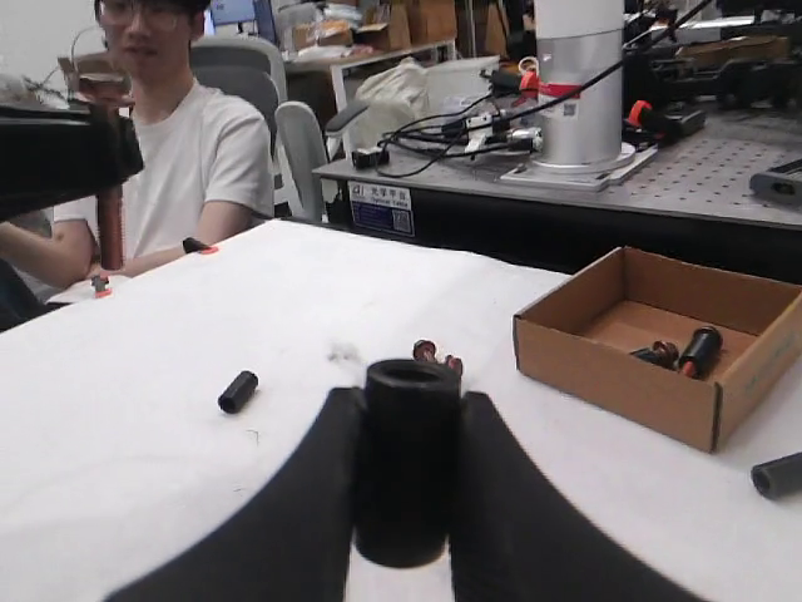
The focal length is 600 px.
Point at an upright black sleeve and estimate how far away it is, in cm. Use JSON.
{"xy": [405, 472], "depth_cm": 10.3}
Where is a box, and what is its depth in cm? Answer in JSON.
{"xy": [614, 370], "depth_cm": 40.1}
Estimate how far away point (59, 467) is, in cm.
44.1
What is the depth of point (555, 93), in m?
0.697
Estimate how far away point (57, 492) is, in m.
0.418
